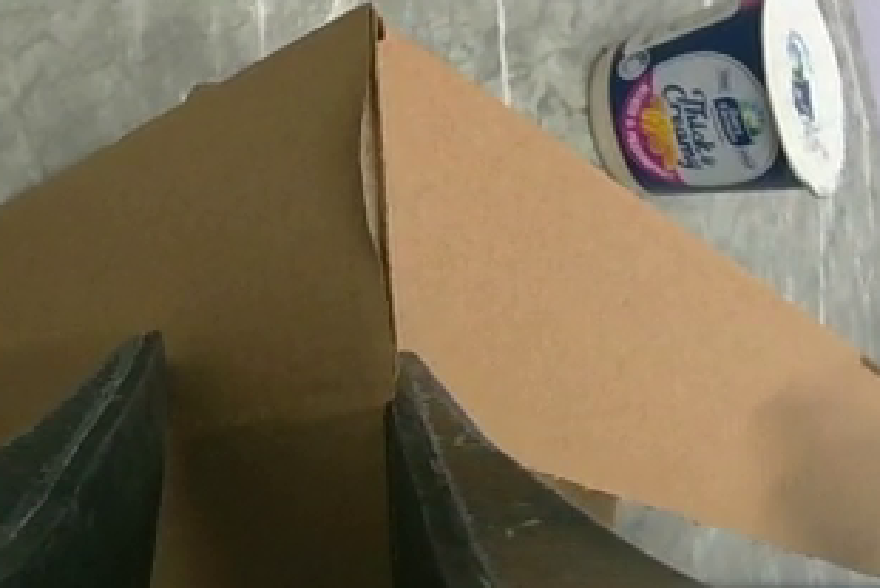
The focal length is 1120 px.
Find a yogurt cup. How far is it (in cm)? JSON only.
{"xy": [713, 103], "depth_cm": 34.0}
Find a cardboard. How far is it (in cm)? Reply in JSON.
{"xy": [336, 205], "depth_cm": 14.2}
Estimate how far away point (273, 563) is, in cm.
13.6
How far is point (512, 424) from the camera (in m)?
0.163
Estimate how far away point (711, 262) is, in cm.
21.5
